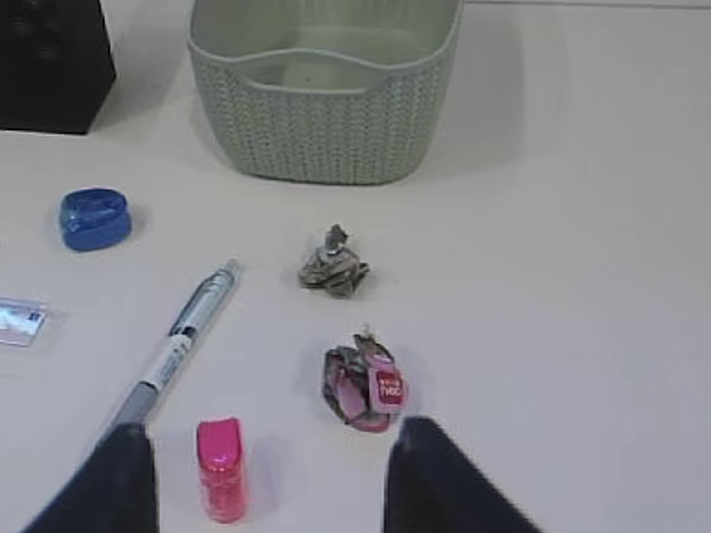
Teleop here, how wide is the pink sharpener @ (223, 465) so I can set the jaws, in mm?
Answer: about 18 mm
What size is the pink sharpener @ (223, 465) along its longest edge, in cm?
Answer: about 4.5 cm
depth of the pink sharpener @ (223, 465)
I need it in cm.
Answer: about 36.9 cm
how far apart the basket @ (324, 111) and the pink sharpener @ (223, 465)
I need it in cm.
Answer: about 21.4 cm
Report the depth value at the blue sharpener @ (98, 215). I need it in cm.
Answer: about 51.0 cm
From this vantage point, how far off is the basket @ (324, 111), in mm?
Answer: about 496 mm
